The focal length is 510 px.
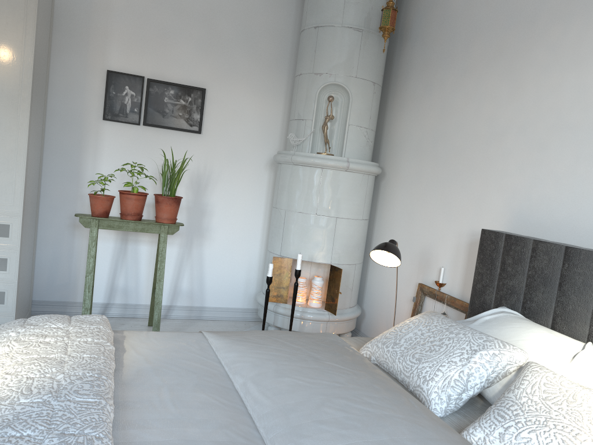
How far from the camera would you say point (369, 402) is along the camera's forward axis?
1.35m

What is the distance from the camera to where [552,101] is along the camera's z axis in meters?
2.34

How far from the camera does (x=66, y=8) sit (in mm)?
3428

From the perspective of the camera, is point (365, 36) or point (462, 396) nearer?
point (462, 396)

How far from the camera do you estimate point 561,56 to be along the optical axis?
2.31 m

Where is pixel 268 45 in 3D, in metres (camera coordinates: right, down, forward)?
(-0.21, -1.41, 3.89)

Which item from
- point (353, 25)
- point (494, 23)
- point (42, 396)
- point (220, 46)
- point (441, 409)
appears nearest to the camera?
point (42, 396)

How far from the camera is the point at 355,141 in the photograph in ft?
11.3

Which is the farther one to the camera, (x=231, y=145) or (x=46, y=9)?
(x=231, y=145)

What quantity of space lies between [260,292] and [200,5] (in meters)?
2.12

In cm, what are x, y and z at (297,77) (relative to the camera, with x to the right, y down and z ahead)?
(1, -107, 356)

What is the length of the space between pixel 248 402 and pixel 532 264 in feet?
4.59

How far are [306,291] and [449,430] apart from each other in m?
2.27

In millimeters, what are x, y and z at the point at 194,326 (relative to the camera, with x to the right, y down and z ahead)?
(-748, 696, 3780)

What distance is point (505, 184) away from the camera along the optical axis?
2575mm

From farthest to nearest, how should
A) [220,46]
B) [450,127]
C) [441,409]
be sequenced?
[220,46], [450,127], [441,409]

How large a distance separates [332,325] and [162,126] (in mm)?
1860

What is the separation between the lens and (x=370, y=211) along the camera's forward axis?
3924 mm

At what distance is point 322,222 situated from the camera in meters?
3.41

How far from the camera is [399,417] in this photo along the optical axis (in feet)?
4.24

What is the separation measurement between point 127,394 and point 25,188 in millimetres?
2001

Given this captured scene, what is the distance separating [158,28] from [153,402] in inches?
120

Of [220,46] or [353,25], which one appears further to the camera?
[220,46]
